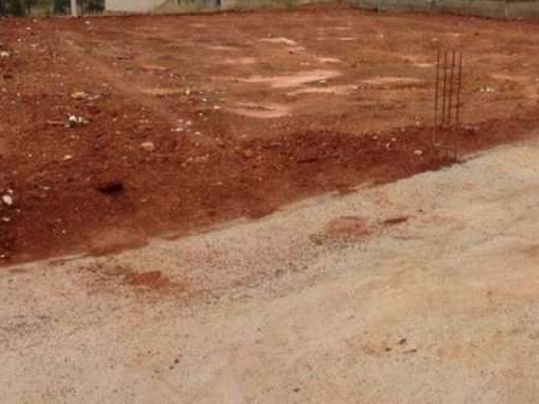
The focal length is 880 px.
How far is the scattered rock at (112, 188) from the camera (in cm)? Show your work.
Opposite edges: (96, 190), (125, 185)
Actual span ≈ 20.8 cm
Apparent span = √((125 − 96)² + (190 − 185)²) = 29 px
Distance from the camera = focal length × actual span ÷ apparent span = 880 × 20.8 ÷ 29 = 631.2 cm
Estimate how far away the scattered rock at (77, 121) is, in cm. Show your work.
Opposite edges: (66, 121), (89, 121)
Actual span ≈ 21.0 cm
Apparent span = 89 − 66 = 23 px
Distance from the camera = focal length × actual span ÷ apparent span = 880 × 21.0 ÷ 23 = 803.5 cm
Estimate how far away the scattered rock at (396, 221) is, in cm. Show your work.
Opposite edges: (381, 223), (408, 217)
Actual span ≈ 18.7 cm
Apparent span = √((408 − 381)² + (223 − 217)²) = 28 px
Distance from the camera = focal length × actual span ÷ apparent span = 880 × 18.7 ÷ 28 = 587.7 cm
